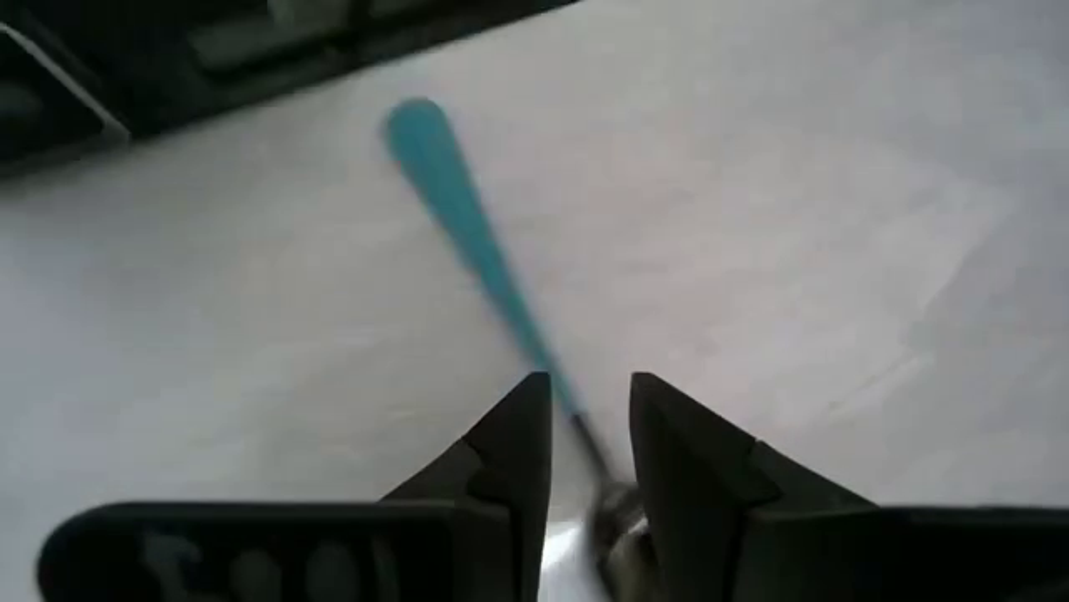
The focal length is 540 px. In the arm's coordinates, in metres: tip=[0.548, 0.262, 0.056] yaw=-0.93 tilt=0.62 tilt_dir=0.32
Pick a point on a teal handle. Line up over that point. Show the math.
Teal handle: pixel (460, 226)
Spot straight below the gripper: (539, 404)
Gap right in the picture ≈ -0.025 m
Gap up in the picture ≈ 0.051 m
Picture right, in the arm's axes = (cos(yaw), sin(yaw)) = (cos(-0.93), sin(-0.93)) = (0.598, -0.802)
Picture up, in the arm's axes = (-sin(yaw), cos(yaw)) = (0.802, 0.598)
Move = gap right × picture right + gap up × picture up = -0.025 × (0.598, -0.802) + 0.051 × (0.802, 0.598) = (0.026, 0.051) m
New position = tip + move = (0.548, 0.262) + (0.026, 0.051) = (0.574, 0.313) m
Length of the move = √(0.026² + 0.051²) = 0.057 m
Lined up already (within 0.02 m)? 0.057 ≥ 0.02, so no
